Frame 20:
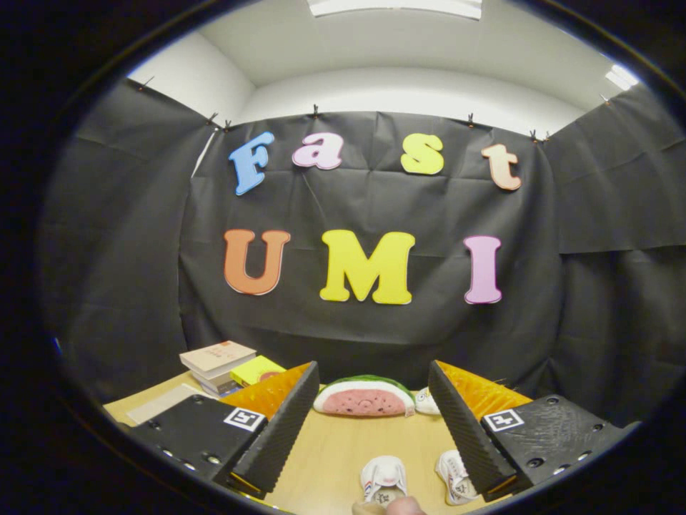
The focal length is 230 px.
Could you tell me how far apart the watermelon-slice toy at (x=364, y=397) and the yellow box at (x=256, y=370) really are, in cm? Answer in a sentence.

The watermelon-slice toy at (x=364, y=397) and the yellow box at (x=256, y=370) sit about 35.8 centimetres from each other.

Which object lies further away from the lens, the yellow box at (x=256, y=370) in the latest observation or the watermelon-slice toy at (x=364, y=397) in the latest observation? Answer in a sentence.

Between the watermelon-slice toy at (x=364, y=397) in the latest observation and the yellow box at (x=256, y=370) in the latest observation, the one that lies farther from the camera is the yellow box.

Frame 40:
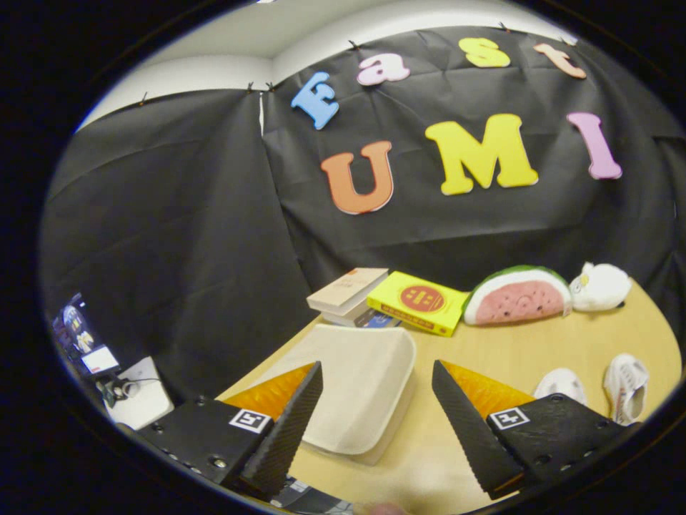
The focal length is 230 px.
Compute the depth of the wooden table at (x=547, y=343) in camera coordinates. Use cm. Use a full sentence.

The distance from the camera to the wooden table at (x=547, y=343) comes out to 31.9 centimetres.

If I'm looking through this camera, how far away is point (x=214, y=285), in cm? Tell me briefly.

The distance from the camera to point (x=214, y=285) is 90.0 centimetres.

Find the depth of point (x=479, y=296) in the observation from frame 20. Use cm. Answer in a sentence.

Measured from the camera, point (x=479, y=296) in the observation from frame 20 is 76.1 centimetres away.

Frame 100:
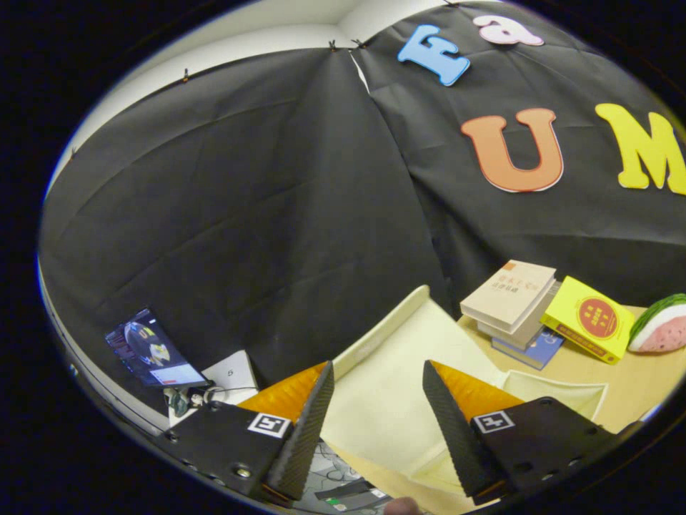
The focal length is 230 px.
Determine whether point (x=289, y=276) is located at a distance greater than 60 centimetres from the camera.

yes

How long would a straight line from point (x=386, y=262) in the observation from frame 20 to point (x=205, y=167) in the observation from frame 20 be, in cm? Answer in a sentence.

As the crow flies, point (x=386, y=262) in the observation from frame 20 to point (x=205, y=167) in the observation from frame 20 is 114.2 centimetres.

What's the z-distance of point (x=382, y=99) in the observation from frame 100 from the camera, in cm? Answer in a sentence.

Seen from the camera, point (x=382, y=99) in the observation from frame 100 lies at a depth of 76.0 centimetres.

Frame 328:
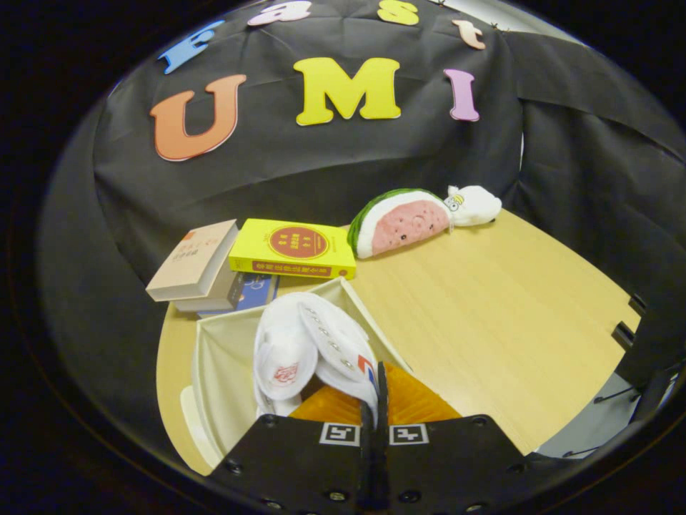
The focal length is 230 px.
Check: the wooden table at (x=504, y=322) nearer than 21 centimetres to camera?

no

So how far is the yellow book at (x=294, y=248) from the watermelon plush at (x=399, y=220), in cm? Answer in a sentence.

The distance of the yellow book at (x=294, y=248) from the watermelon plush at (x=399, y=220) is about 24.2 centimetres.

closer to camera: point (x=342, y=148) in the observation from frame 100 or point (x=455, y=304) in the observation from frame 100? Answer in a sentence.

Checking point (x=342, y=148) in the observation from frame 100 against point (x=455, y=304) in the observation from frame 100, the one with less depth is point (x=342, y=148) in the observation from frame 100.

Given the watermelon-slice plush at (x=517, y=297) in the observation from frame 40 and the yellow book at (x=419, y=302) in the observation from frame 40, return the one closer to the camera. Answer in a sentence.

Of the two, the watermelon-slice plush at (x=517, y=297) in the observation from frame 40 and the yellow book at (x=419, y=302) in the observation from frame 40, the one nearest the camera is the watermelon-slice plush.

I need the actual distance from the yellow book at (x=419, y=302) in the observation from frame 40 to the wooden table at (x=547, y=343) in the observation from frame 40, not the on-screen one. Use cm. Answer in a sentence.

A string stretched from the yellow book at (x=419, y=302) in the observation from frame 40 to the wooden table at (x=547, y=343) in the observation from frame 40 would measure 36.0 centimetres.

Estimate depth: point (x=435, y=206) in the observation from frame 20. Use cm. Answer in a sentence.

The distance between the lens and point (x=435, y=206) in the observation from frame 20 is 83.6 centimetres.

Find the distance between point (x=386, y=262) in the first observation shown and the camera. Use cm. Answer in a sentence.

The image puts point (x=386, y=262) in the first observation shown at a depth of 84.4 centimetres.

